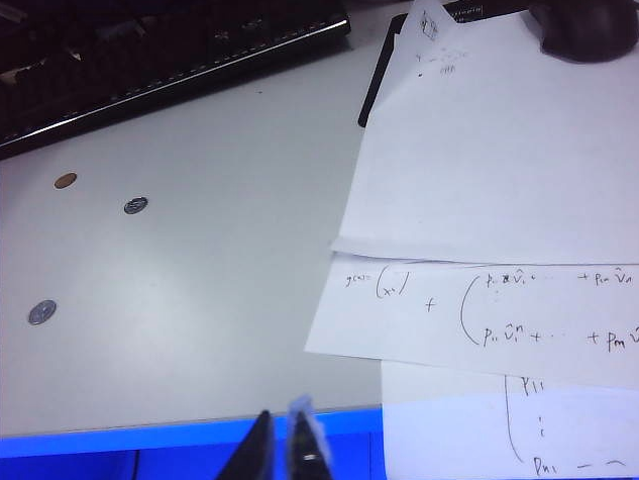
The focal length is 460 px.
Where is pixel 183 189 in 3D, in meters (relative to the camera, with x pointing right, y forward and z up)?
(-0.109, 0.368, 0.040)

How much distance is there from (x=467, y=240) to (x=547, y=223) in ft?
0.14

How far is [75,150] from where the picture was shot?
46.9 centimetres

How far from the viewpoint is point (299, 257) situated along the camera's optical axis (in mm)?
282

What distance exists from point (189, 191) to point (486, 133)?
0.23 m

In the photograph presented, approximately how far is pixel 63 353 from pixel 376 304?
0.622 feet

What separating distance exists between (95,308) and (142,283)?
0.03 metres

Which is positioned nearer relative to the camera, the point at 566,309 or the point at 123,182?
the point at 566,309

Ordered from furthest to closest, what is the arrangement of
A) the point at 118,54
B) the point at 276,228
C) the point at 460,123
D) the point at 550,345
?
the point at 118,54 → the point at 460,123 → the point at 276,228 → the point at 550,345

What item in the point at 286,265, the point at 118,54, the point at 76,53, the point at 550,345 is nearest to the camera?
the point at 550,345

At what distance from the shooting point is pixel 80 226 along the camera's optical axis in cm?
36.8

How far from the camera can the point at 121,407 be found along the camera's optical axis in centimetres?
24.1

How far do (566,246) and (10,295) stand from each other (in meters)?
0.36

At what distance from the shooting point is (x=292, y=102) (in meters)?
0.42

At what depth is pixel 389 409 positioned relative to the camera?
203mm

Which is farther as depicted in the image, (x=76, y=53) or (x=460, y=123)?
(x=76, y=53)

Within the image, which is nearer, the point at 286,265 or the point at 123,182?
the point at 286,265

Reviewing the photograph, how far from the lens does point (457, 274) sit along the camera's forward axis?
242mm

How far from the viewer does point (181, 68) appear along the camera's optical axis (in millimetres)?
468

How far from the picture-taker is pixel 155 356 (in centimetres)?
25.8

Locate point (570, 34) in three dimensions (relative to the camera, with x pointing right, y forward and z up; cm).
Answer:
(18.9, 34.3, 15.4)

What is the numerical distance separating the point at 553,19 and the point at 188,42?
351mm

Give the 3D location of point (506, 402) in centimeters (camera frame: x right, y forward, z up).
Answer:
(7.8, 19.2, -6.8)
